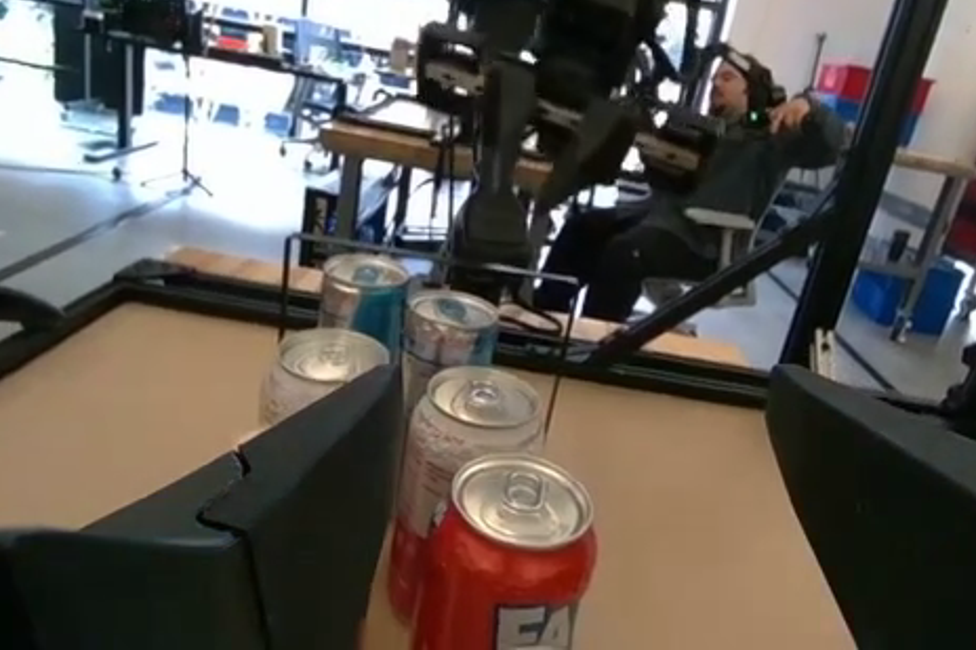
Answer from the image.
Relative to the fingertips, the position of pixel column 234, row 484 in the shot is lower.
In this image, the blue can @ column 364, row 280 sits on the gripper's left.
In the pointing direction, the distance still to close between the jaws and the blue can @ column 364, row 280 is 290 mm.
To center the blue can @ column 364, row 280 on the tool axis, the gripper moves 108 mm to the left and 87 mm down.
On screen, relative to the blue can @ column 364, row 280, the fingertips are lower.
